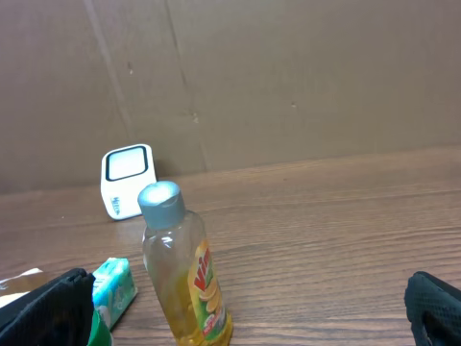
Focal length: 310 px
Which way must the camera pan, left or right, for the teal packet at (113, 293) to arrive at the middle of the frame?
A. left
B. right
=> A.
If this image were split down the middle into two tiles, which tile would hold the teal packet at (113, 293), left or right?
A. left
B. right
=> A.
